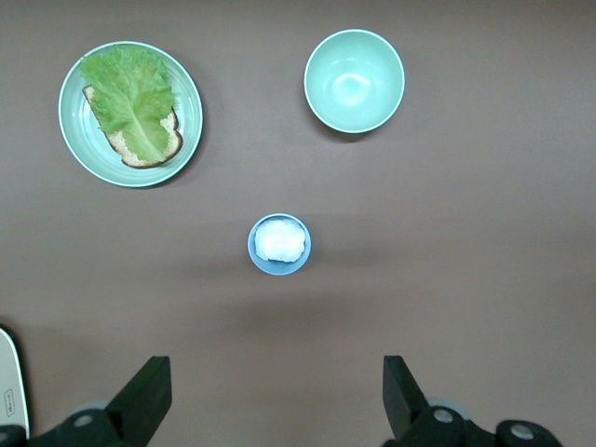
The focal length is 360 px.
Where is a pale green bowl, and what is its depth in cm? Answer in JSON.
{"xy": [355, 78], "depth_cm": 52.1}
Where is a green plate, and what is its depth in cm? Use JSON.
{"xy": [88, 143], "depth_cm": 51.7}
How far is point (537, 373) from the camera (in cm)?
59.4
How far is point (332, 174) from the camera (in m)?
0.545
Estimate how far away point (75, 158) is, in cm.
53.1
